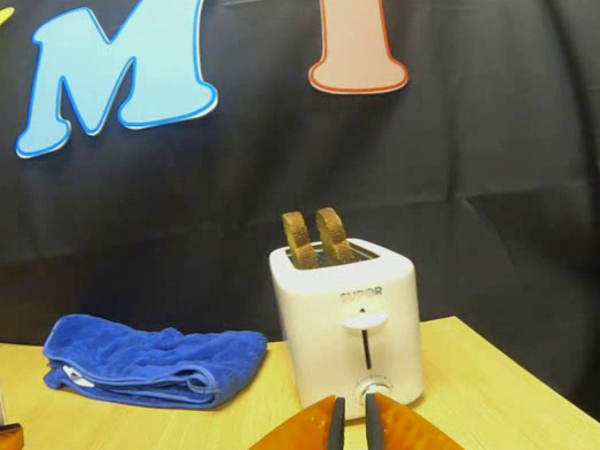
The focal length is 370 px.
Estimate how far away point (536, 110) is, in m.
0.478
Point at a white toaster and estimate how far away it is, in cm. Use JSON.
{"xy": [345, 303], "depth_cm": 28.7}
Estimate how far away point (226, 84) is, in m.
0.446
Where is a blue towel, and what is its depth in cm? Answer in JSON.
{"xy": [168, 370], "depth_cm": 35.6}
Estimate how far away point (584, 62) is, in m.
0.404
